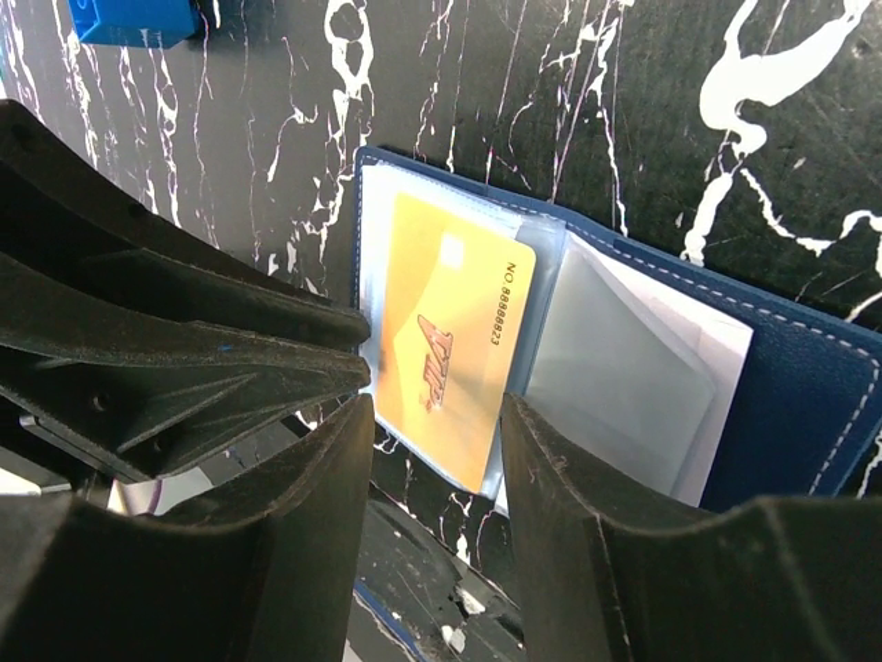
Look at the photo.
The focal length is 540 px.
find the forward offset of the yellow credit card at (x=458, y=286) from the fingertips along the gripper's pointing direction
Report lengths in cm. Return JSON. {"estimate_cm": 3.1}
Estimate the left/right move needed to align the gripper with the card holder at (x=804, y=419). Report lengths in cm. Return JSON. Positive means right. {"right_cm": 7.9}
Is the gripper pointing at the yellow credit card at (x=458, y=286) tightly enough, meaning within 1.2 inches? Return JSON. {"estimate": true}
